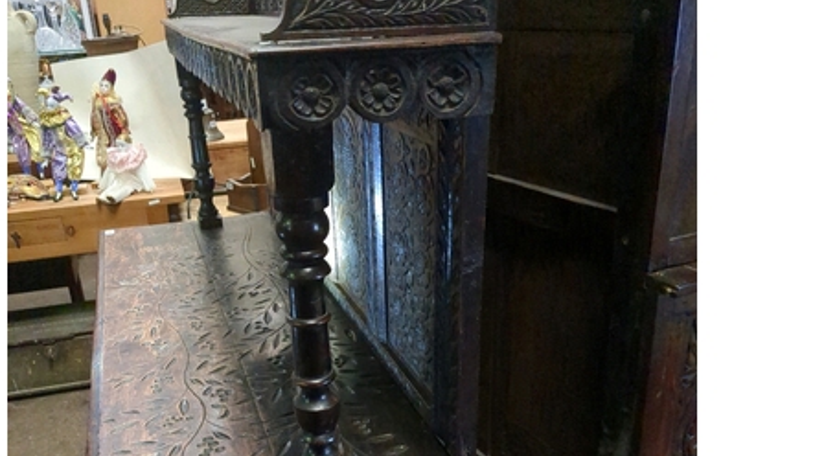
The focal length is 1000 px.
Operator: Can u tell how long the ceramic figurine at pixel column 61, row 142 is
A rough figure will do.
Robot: 0.3 meters.
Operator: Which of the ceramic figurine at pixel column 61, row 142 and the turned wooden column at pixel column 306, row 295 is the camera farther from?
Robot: The ceramic figurine.
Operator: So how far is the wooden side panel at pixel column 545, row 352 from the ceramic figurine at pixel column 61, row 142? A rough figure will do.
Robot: 1.8 meters.
